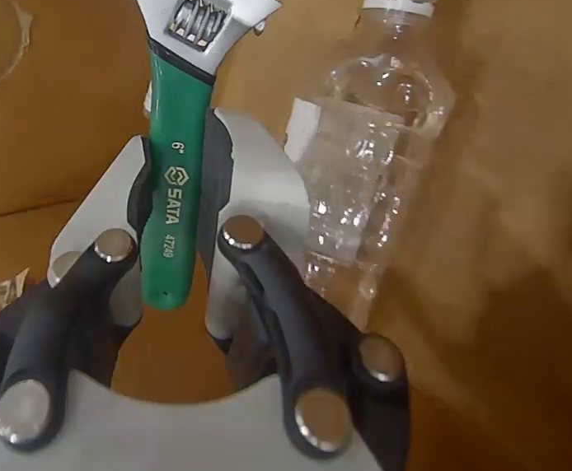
the spot at pixel (438, 8) observed depth = 0.19 m
the spot at pixel (175, 119)-to-spot at pixel (179, 400) depth gap = 0.07 m
depth to the adjustable wrench at (183, 52) = 0.09 m
distance the spot at pixel (436, 469) to the adjustable wrench at (183, 52) = 0.21 m
the spot at pixel (404, 350) camera range = 0.25 m
